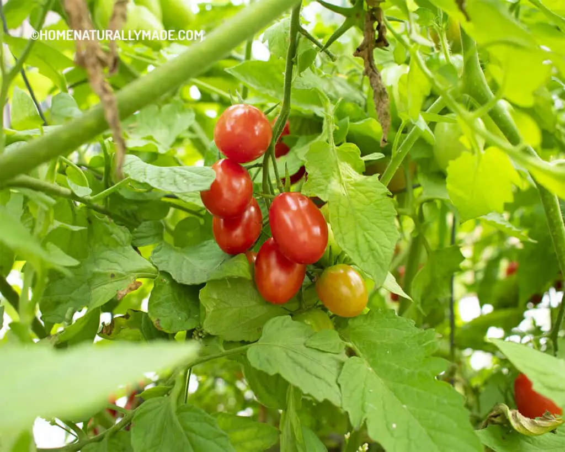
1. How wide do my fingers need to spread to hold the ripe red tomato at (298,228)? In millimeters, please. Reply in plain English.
I'd estimate 25 millimeters.
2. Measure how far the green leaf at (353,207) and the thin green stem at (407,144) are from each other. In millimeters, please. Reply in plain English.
Around 51 millimeters.
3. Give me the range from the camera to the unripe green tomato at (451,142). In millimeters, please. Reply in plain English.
Maybe 458 millimeters.
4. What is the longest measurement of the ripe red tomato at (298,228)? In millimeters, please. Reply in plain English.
Roughly 36 millimeters at its longest.
